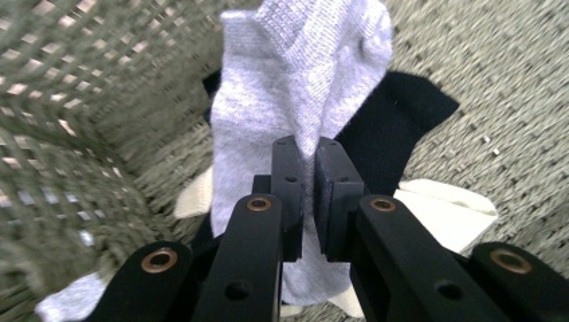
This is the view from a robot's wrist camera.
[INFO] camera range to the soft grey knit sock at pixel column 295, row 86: 10.0 cm
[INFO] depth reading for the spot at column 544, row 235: 16.9 cm
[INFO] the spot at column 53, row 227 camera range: 10.3 cm
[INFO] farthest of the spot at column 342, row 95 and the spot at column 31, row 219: The spot at column 342, row 95
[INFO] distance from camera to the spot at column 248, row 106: 11.2 cm
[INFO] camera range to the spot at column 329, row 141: 11.7 cm
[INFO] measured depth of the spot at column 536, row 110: 17.0 cm
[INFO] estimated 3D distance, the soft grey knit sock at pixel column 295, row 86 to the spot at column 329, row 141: 2.8 cm
